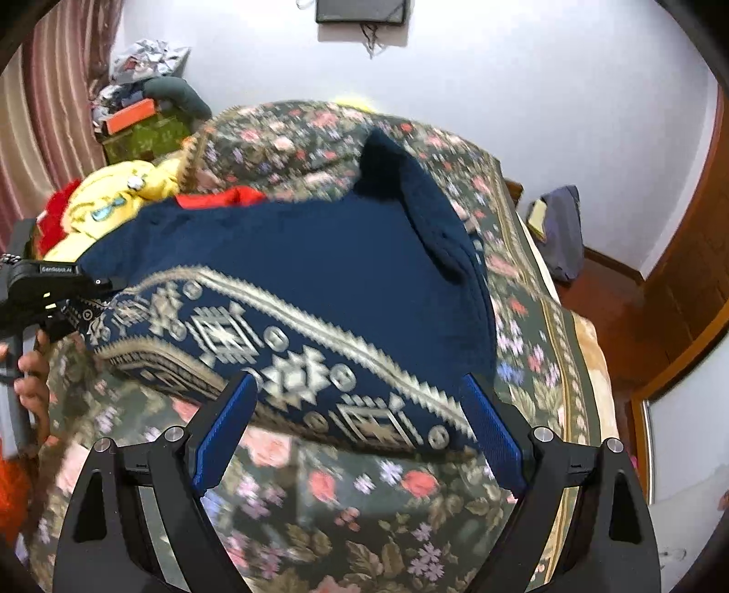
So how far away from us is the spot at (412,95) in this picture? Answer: 105.2 cm
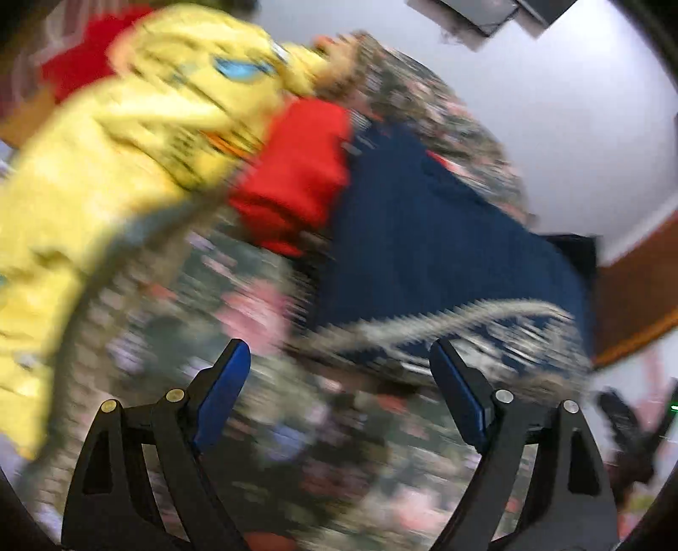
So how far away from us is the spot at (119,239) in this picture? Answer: 12.0 cm
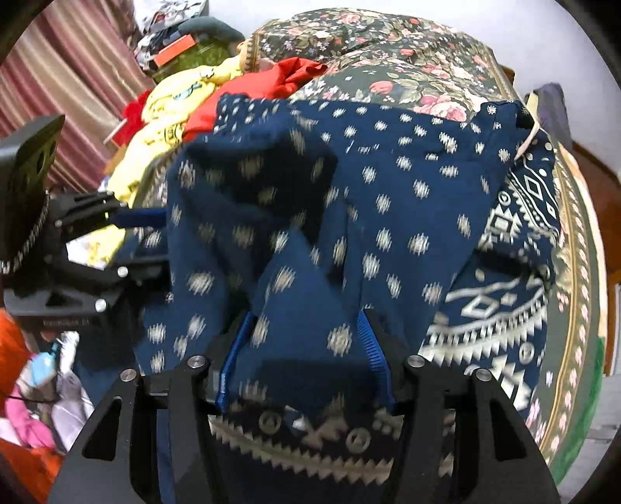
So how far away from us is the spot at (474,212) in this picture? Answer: 11.7 cm
